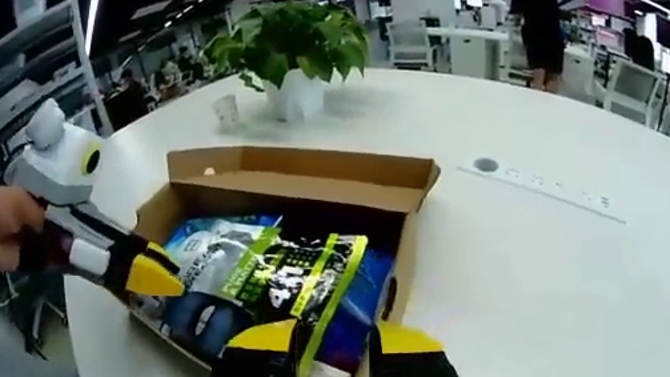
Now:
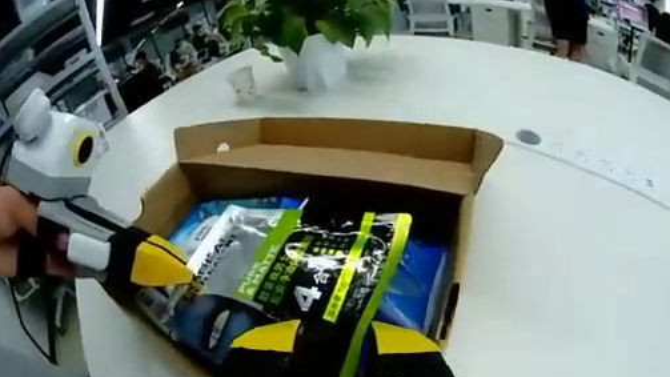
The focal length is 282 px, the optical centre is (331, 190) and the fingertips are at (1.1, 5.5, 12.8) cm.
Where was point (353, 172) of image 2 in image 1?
[320, 195]
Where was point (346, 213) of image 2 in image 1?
[313, 228]
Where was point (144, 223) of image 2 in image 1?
[141, 231]
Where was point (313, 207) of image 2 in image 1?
[286, 223]
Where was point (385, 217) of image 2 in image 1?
[346, 238]
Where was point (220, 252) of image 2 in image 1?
[207, 257]
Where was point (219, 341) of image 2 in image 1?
[204, 330]
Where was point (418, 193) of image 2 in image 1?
[371, 212]
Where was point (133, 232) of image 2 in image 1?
[132, 240]
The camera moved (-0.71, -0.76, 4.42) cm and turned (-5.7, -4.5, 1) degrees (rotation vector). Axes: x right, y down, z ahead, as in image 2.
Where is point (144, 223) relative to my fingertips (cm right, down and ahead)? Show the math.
In image 1: (141, 231)
Lens distortion: too large to triangulate
Depth: about 24.7 cm
Right of the camera: about -19.5 cm
Down from the camera: about 3.4 cm
From the fingertips = (right, down, depth) - fingertips = (-19.5, 3.4, 24.7) - (1.1, 5.5, 12.8) = (-20.6, -2.1, 11.9) cm
Between the fingers? no
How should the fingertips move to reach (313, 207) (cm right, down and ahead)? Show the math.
In image 1: (286, 223)
Lens distortion: small
Corrected for the turn = (286, 223) rotated by (5.7, 4.5, -1) degrees = (309, 195)
Shift in y = 195 - 207 = -12 px
Pixels from centre = 195 - 190 = 5 px
Depth = (focal length * move down - pixels from centre * move ahead) / shift = (282 * (-0.76) - 5 * 4.42) / (-12) = (-214.32 - 22.1) / (-12) = -236.42 / (-12) = 19.7 cm
Right of the camera = (x - centre x) * depth / focal length = (313 - 331) * 19.7 / 282 = -1.3 cm
Down from the camera = (y - centre y) * depth / focal length = (207 - 190) * 19.7 / 282 = 1.2 cm
From the fingertips = (right, down, depth) - fingertips = (-1.3, 1.2, 19.7) - (1.1, 5.5, 12.8) = (-2.4, -4.3, 6.9) cm
Between the fingers? no
